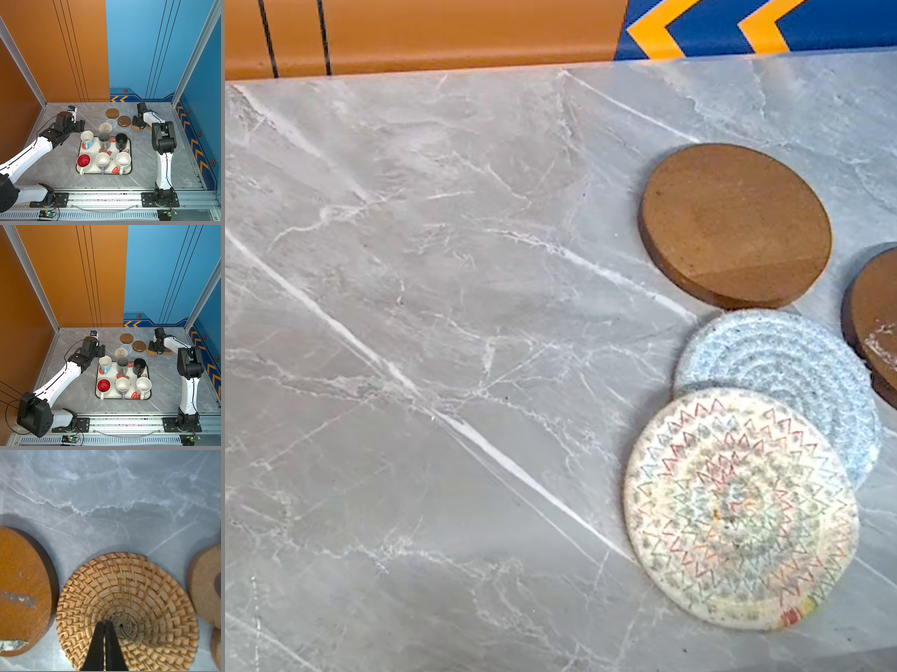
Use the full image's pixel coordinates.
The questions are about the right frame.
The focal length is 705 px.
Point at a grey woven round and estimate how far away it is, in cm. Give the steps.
Location: (776, 360)
Edge pixels: (691, 333), (882, 428)
Size in the image = √((882 - 691)² + (428 - 333)²) = 213 px
True size ≈ 10.6 cm
Distance from the camera = focal length × true size / size in the image = 705 × 10.6 / 213 = 35.1 cm
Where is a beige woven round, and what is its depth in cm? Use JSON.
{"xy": [737, 509], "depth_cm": 32.3}
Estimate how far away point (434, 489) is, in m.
0.329
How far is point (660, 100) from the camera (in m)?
0.465
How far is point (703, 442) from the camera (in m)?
0.334
